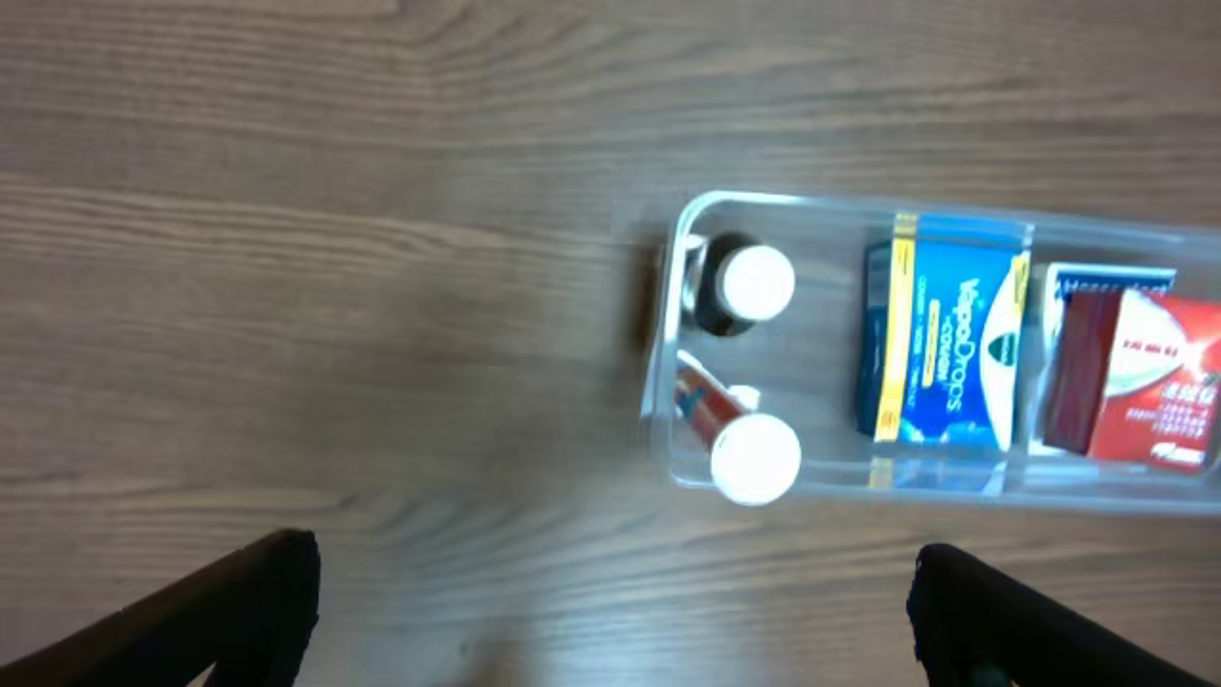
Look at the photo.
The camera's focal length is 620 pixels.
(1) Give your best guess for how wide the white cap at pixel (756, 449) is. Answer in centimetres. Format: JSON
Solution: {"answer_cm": 3.5}
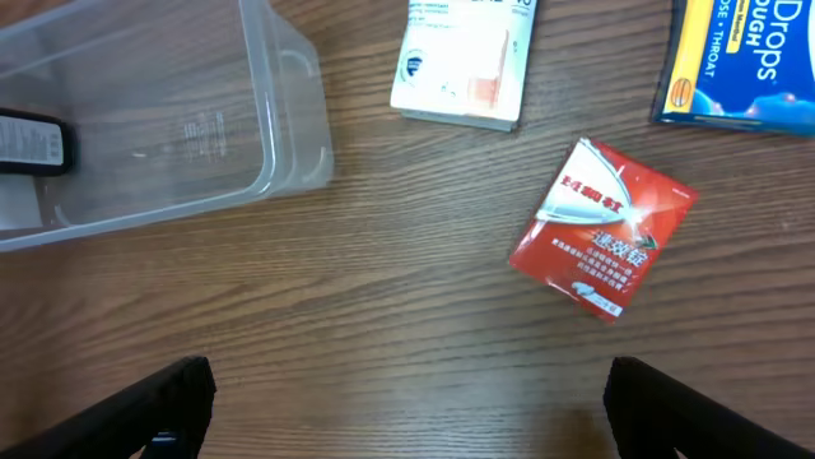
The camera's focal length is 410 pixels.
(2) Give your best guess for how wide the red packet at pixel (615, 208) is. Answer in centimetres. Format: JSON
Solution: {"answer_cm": 6.9}
